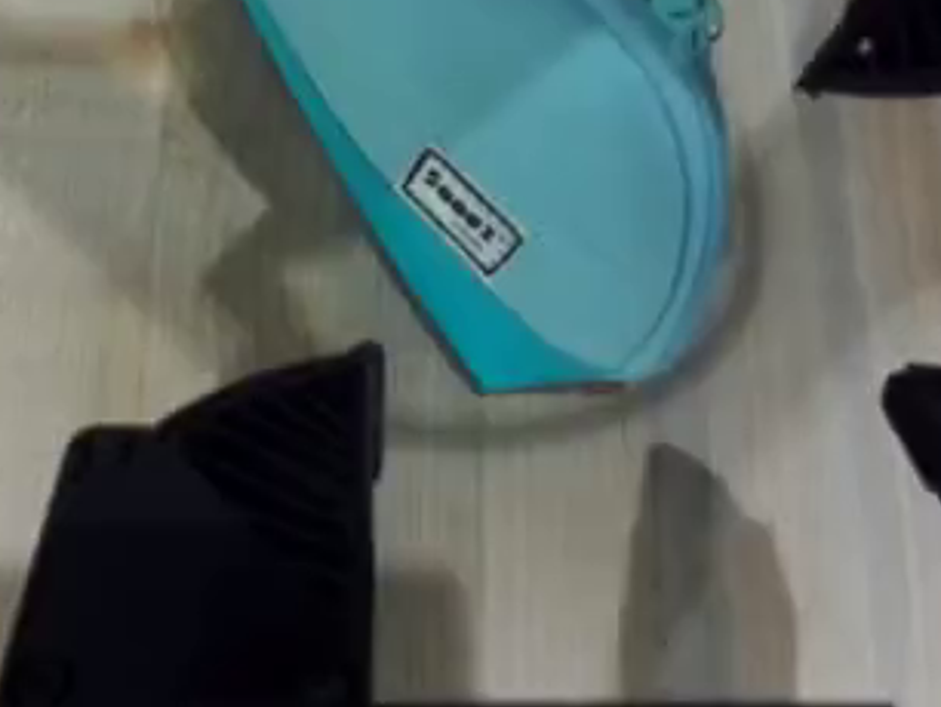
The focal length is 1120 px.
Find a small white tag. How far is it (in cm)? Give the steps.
Position in the image: (447, 198)
Edges: (412, 165), (508, 260)
Size in the image = sqrt((508 - 412)^2 + (260 - 165)^2) = 135 px
Physical size: about 3.3 cm
Distance from the camera = focal length * physical size / size in the image = 1120 * 3.3 / 135 = 27.4 cm
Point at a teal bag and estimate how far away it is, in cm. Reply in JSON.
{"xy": [496, 66], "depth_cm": 25.1}
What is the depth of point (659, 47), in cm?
23.4
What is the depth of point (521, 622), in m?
0.285
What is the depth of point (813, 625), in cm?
30.0
